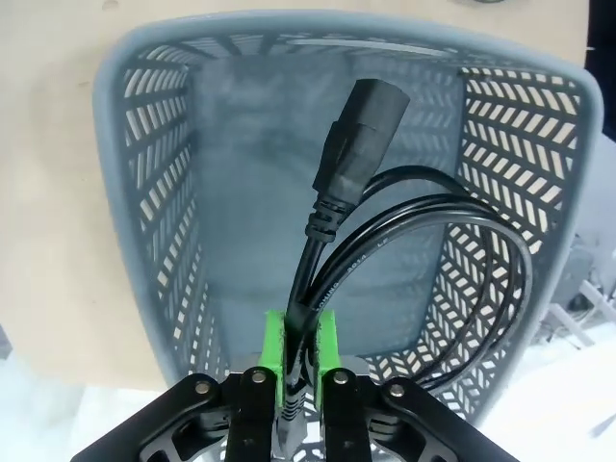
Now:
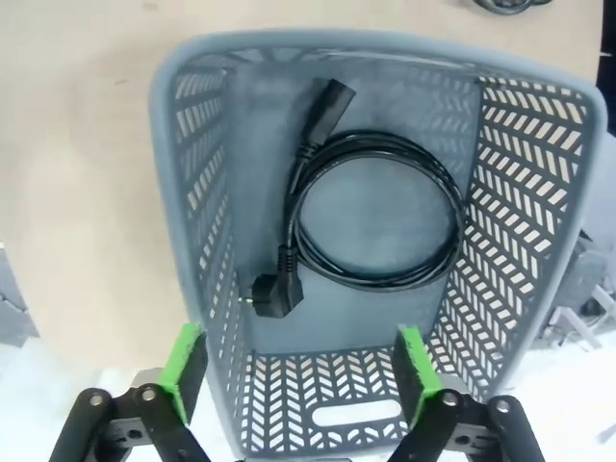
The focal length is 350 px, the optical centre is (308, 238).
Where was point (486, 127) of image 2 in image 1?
[470, 122]
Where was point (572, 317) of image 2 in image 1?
[559, 312]
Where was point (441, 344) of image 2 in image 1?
[428, 351]
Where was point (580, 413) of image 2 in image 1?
[574, 411]
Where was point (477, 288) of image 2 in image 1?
[465, 293]
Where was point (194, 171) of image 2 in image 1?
[149, 177]
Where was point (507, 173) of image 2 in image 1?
[495, 170]
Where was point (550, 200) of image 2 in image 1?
[542, 198]
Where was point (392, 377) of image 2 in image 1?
hidden
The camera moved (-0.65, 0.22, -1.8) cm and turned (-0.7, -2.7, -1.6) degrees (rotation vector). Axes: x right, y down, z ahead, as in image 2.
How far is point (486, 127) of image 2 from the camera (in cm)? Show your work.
Same point in image 1: (470, 122)
Lens distortion: too large to triangulate
Depth ≈ 24.2 cm
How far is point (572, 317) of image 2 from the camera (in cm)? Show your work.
Same point in image 1: (559, 312)
Lens distortion: too large to triangulate
Depth ≈ 156.6 cm
